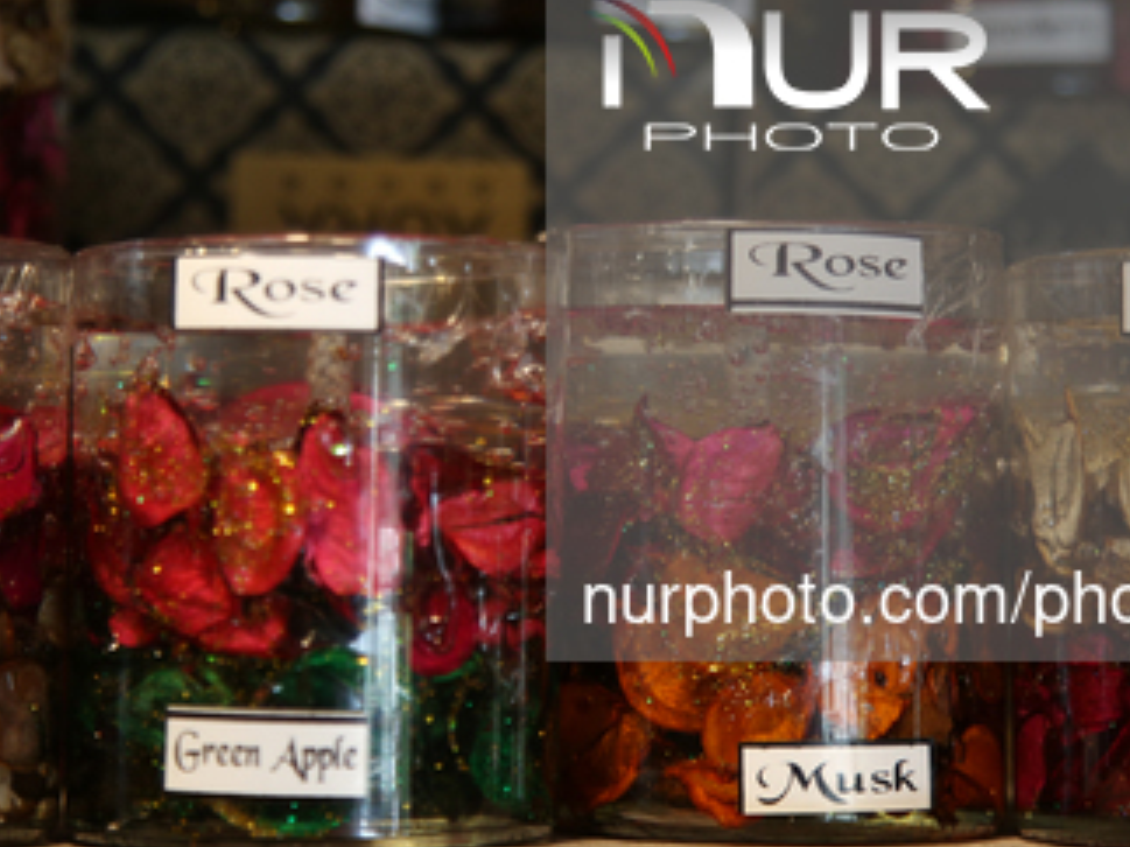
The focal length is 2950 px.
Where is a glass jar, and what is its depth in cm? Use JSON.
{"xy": [774, 505], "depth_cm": 61.3}
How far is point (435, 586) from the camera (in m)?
0.614
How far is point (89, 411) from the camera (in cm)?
63.4
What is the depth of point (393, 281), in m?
0.620
